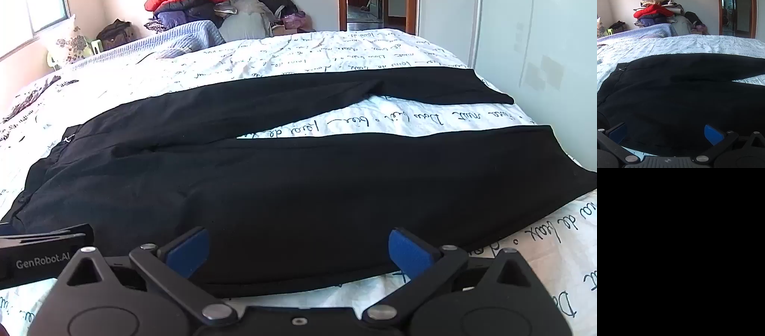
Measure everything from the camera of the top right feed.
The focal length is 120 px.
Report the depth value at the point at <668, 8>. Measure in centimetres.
195.7 centimetres
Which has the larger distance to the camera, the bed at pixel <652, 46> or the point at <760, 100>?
the bed at pixel <652, 46>
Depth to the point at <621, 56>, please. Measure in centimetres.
53.9 centimetres
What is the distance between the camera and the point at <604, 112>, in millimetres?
231 millimetres
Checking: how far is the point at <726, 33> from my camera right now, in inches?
138.5 inches
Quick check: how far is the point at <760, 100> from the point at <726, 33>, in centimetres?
394.2 centimetres
